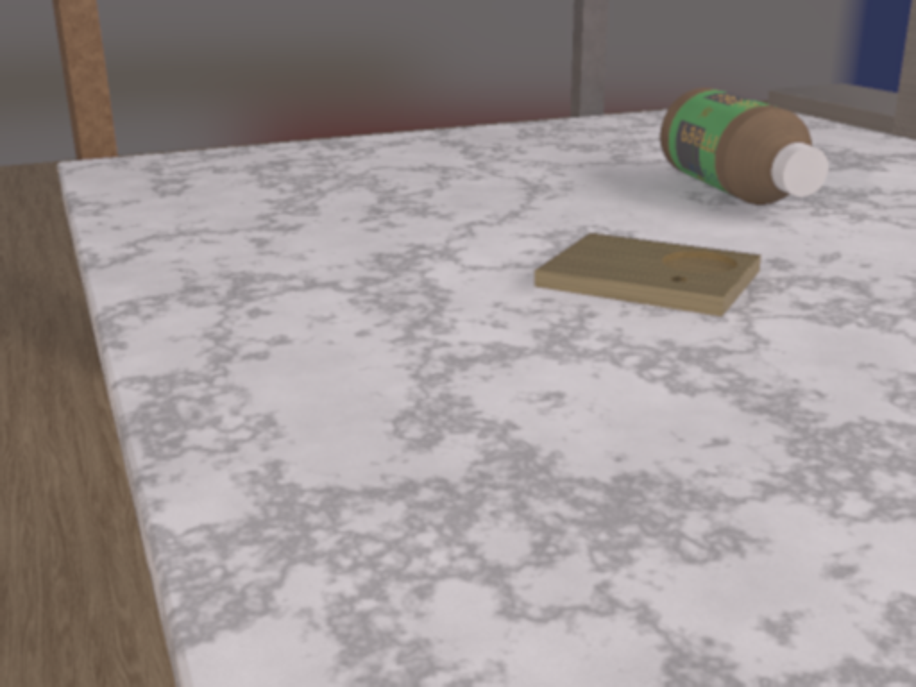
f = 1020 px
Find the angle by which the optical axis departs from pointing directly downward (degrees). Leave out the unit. 68
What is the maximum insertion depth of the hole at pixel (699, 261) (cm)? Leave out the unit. 0.4
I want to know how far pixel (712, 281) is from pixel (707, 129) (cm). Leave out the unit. 21.1
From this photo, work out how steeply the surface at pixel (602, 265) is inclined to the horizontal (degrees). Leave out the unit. 0
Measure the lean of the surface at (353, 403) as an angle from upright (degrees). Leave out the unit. 90
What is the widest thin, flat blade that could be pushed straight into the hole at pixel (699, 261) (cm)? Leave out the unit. 3.8
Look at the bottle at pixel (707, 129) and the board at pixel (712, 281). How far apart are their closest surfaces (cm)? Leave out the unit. 9.9
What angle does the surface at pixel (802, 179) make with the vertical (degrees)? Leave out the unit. 0
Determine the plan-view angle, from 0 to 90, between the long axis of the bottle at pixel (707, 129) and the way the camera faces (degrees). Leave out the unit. 14
